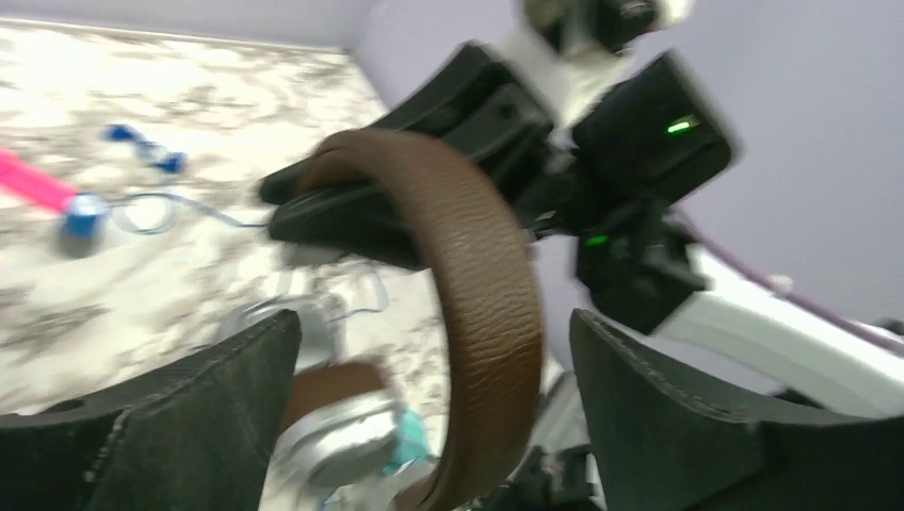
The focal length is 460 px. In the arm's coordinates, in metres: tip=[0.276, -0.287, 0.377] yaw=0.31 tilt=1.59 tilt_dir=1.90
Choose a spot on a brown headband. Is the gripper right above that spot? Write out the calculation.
Brown headband: at (450, 204)
Where the gripper would land: (433, 318)
Error right in the picture: about -0.020 m, after correcting for the viewing angle (in raw pixels, the point is right of the landing spot)
Error up in the picture: about 0.012 m
Picture right, in the arm's axes = (cos(yaw), sin(yaw)) = (cos(0.31), sin(0.31)) = (0.952, 0.305)
Picture up, in the arm's axes = (-sin(yaw), cos(yaw)) = (-0.305, 0.952)
Move = error right * picture right + error up * picture up = -0.020 * (0.952, 0.305) + 0.012 * (-0.305, 0.952) = (-0.023, 0.005) m
Goal = tip + move = (0.276, -0.287) + (-0.023, 0.005) = (0.253, -0.282) m
Length of the move = sqrt((-0.023)^2 + 0.005^2) = 0.024 m
Lined up (within 0.02 m)? 0.024 >= 0.02, so no
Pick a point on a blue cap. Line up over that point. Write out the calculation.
Blue cap: at (85, 208)
Where the gripper would land: (433, 318)
Error right in the picture: about -0.142 m
Error up in the picture: about 0.201 m
Picture right, in the arm's axes = (cos(yaw), sin(yaw)) = (cos(0.31), sin(0.31)) = (0.952, 0.305)
Picture up, in the arm's axes = (-sin(yaw), cos(yaw)) = (-0.305, 0.952)
Move = error right * picture right + error up * picture up = -0.142 * (0.952, 0.305) + 0.201 * (-0.305, 0.952) = (-0.196, 0.148) m
Goal = tip + move = (0.276, -0.287) + (-0.196, 0.148) = (0.080, -0.139) m
Length of the move = sqrt((-0.196)^2 + 0.148^2) = 0.246 m
Lined up before the move (within 0.02 m)? 0.246 >= 0.02, so no
